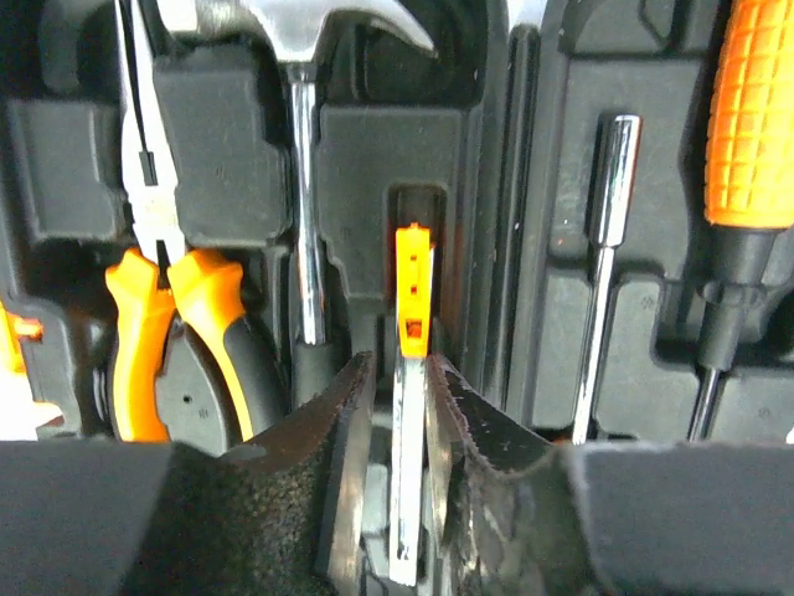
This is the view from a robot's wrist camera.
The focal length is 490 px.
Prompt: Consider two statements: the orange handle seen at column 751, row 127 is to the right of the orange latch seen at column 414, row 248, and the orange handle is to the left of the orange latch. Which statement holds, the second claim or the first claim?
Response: the first claim

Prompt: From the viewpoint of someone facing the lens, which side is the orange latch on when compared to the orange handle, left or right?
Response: right

